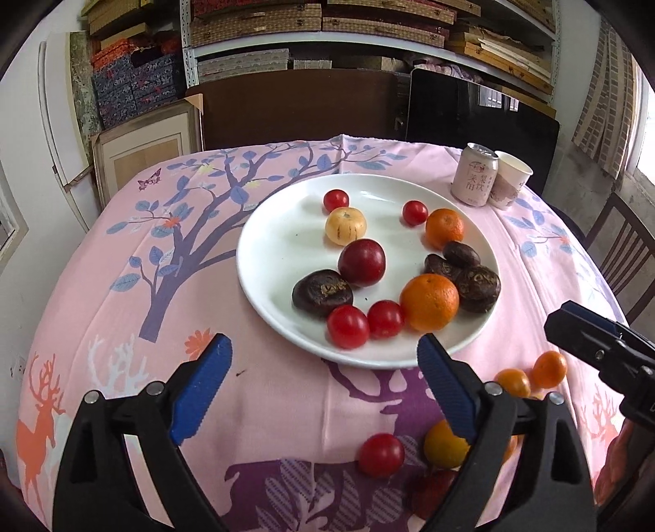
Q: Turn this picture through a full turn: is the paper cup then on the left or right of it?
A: right
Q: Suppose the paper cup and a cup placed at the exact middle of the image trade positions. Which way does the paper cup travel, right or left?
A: left
